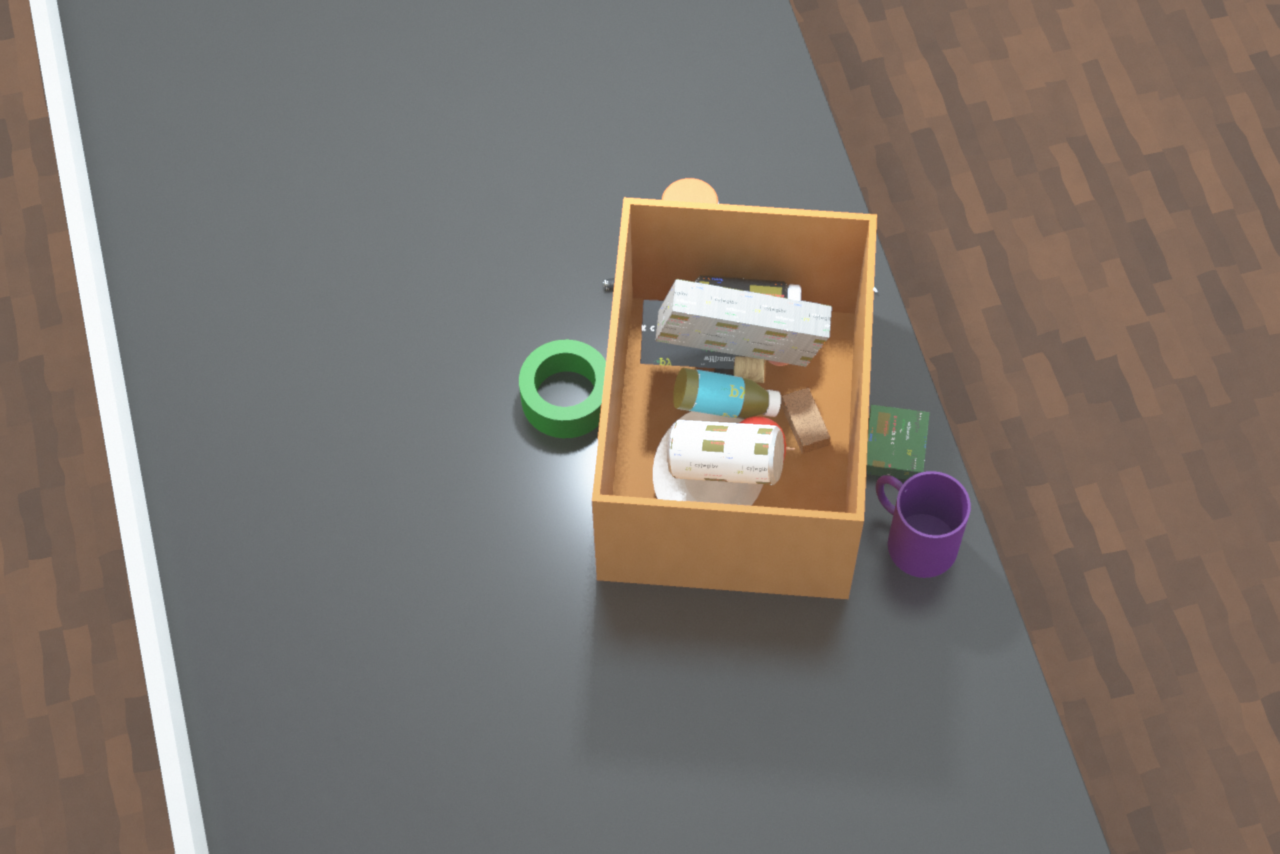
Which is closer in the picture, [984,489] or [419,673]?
[419,673]

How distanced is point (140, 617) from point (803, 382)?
2.799 feet

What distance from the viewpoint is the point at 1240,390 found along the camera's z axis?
11.280 feet

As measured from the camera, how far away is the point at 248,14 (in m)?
2.960

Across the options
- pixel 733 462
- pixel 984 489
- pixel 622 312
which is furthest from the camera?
pixel 984 489

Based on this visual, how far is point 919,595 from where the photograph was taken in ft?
8.375

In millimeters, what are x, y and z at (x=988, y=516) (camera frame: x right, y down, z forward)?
(541, 139, 3340)

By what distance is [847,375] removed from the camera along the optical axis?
8.817 ft

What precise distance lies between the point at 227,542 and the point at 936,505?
85.3 cm

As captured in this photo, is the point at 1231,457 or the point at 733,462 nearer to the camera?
the point at 733,462

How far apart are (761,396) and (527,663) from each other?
41.5 centimetres

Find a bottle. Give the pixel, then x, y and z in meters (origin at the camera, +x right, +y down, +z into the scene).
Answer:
(723, 395), at (0.096, -0.036, 2.469)

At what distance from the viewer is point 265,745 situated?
247.4cm

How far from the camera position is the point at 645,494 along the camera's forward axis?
2.614 meters

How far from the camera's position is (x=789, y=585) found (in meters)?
2.530

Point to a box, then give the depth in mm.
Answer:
(743, 323), 2425 mm

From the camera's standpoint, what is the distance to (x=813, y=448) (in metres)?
2.633

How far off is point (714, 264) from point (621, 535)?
15.80 inches

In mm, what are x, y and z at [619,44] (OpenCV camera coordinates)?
(-28, -521, 2931)
